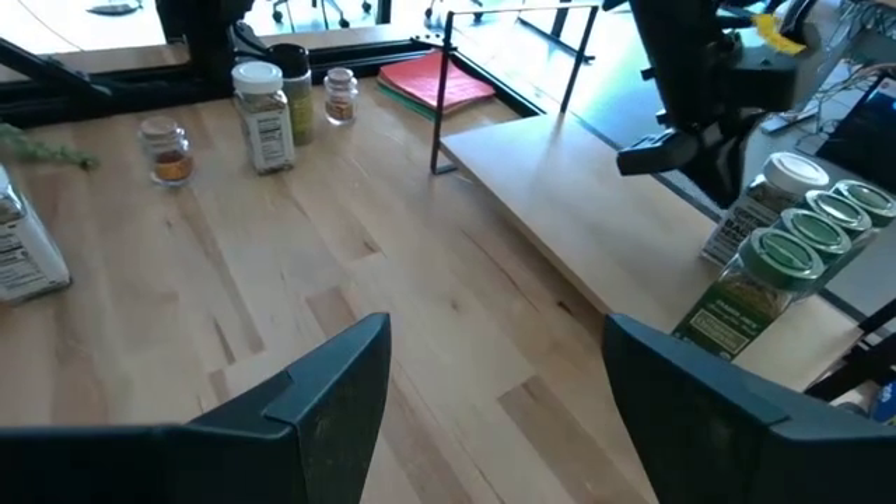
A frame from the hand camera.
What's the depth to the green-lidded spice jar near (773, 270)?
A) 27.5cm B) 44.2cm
A
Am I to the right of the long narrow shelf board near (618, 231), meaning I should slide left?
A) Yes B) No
B
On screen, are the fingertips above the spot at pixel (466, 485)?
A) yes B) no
A
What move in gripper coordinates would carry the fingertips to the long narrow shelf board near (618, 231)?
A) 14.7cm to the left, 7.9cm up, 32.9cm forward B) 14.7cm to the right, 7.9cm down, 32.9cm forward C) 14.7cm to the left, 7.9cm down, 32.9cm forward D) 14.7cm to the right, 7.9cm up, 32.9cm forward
B
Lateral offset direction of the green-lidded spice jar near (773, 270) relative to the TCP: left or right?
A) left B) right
B
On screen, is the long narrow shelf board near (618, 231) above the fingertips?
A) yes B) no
A
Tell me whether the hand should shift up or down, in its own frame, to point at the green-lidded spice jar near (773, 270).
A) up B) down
B
